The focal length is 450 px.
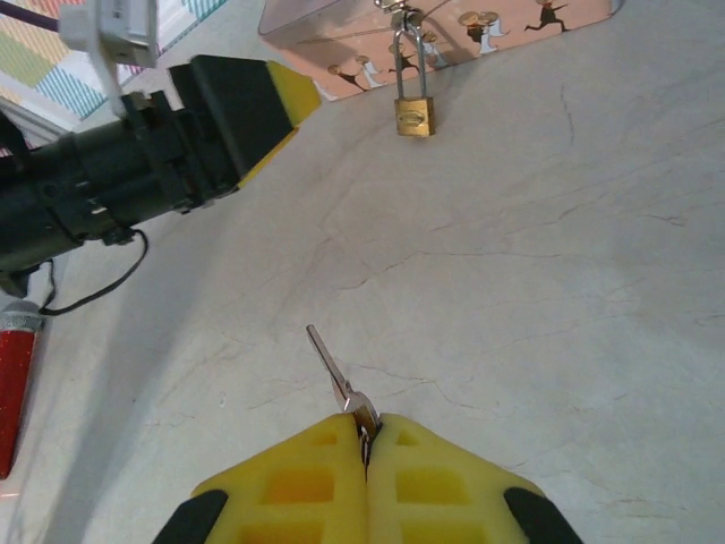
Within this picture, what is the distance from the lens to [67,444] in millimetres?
491

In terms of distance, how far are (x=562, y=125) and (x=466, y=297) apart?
4.71 inches

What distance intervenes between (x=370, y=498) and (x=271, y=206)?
1.207 ft

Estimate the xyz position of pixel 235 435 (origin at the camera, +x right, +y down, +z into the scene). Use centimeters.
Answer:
(-9.6, 12.7, 34.8)

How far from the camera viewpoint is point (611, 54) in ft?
0.87

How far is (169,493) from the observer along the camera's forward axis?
0.37m

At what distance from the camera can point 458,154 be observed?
30.6 centimetres

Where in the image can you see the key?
[334, 368]

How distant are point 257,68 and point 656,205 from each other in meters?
0.21

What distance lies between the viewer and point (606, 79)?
261mm

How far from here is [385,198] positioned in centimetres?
33.2

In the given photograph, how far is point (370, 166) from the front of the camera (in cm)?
35.1

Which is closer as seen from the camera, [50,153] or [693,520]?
[693,520]

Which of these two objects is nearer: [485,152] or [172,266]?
[485,152]

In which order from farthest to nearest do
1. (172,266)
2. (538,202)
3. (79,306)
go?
(79,306) > (172,266) > (538,202)

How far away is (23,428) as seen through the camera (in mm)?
566

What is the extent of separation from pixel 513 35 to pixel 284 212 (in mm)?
222

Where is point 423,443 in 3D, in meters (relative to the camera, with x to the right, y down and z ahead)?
(0.012, 0.030, 0.078)
